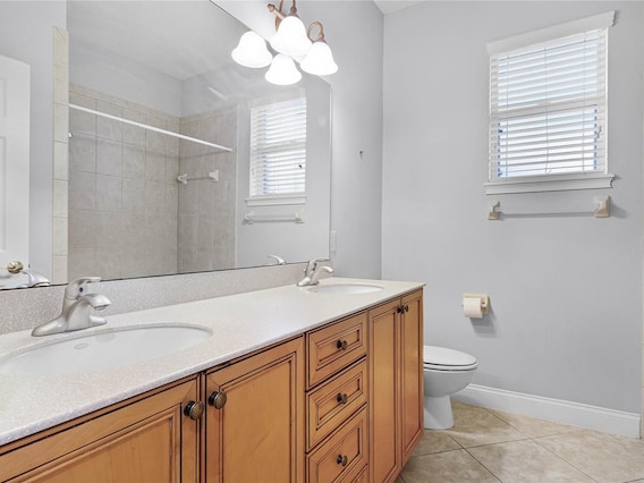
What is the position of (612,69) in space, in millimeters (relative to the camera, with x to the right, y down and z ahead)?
(1645, -971, 2160)

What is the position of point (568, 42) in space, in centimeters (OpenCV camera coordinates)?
(147, -118, 228)

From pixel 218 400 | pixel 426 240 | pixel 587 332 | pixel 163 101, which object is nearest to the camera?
pixel 218 400

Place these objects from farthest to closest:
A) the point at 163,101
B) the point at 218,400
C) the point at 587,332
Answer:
1. the point at 587,332
2. the point at 163,101
3. the point at 218,400

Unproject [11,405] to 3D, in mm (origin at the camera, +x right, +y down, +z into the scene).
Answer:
(-424, 224, 532)

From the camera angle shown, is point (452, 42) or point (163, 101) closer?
point (163, 101)

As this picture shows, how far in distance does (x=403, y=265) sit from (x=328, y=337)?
1763mm

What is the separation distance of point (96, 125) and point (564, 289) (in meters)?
2.49

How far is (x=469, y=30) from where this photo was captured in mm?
2566

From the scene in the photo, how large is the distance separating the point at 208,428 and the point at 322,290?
49.2 inches

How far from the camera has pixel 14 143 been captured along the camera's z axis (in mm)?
914

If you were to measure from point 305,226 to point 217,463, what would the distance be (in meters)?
1.40

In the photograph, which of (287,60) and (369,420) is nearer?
(369,420)

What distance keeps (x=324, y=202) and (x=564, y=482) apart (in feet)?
5.76

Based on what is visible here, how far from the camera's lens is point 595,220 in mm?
2192

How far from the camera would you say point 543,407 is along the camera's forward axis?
2.33 m

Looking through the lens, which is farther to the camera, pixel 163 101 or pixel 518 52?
pixel 518 52

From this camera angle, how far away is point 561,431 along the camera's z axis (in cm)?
219

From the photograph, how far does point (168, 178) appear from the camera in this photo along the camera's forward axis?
1316 millimetres

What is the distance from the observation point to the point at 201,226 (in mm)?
1435

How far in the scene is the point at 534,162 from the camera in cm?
236

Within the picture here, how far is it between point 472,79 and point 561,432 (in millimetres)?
2224

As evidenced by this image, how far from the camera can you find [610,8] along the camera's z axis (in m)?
2.16
